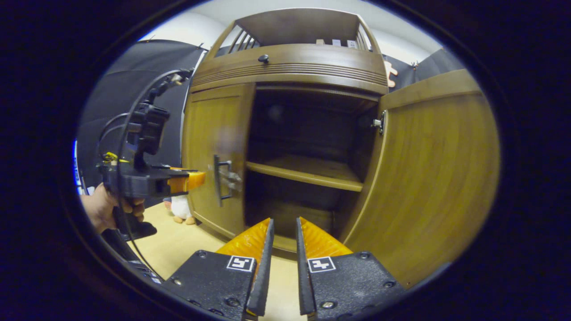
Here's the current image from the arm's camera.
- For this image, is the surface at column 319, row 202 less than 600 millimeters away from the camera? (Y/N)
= N
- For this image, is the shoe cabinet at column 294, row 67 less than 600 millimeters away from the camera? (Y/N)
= Y
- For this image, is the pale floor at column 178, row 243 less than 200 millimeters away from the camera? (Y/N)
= N
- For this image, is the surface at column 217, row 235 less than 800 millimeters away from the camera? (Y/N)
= Y
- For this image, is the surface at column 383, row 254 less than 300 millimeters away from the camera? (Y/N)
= Y
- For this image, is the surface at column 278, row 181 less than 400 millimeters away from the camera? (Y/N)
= N
